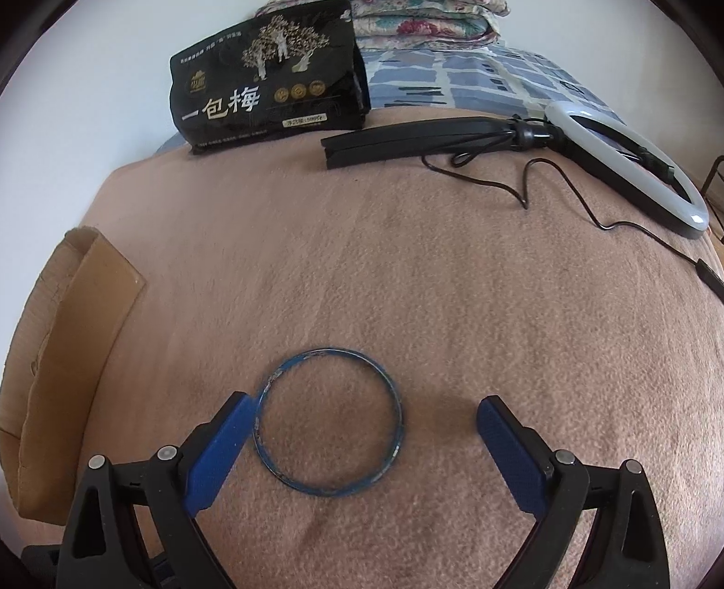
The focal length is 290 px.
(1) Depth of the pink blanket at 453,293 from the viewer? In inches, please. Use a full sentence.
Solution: The pink blanket at 453,293 is at a depth of 5.6 in.
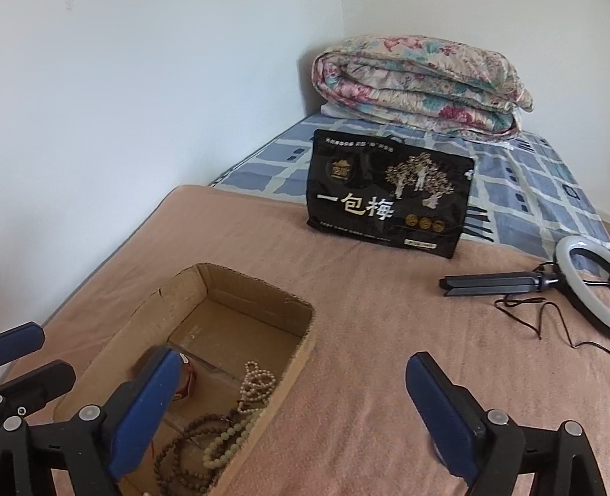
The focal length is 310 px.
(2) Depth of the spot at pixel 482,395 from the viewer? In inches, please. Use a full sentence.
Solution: The spot at pixel 482,395 is at a depth of 10.3 in.
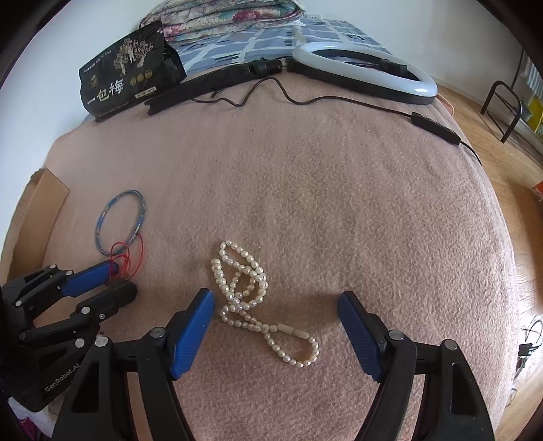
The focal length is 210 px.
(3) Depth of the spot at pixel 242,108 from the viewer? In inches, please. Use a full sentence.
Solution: The spot at pixel 242,108 is at a depth of 8.2 in.
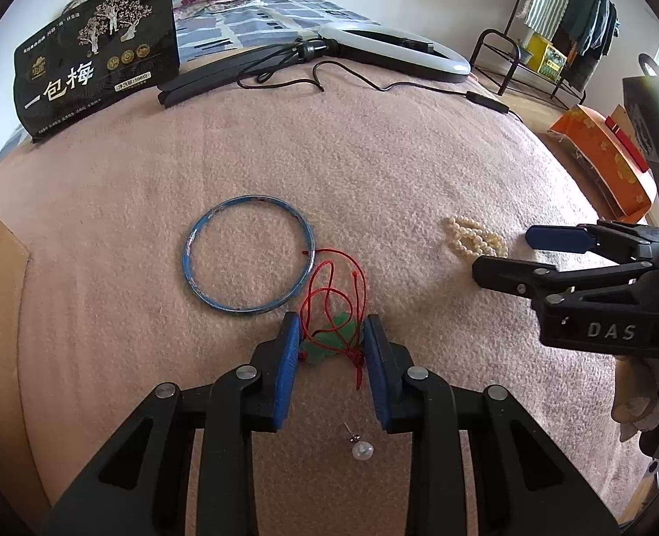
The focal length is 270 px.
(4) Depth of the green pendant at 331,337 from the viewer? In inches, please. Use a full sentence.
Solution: The green pendant at 331,337 is at a depth of 4.7 in.
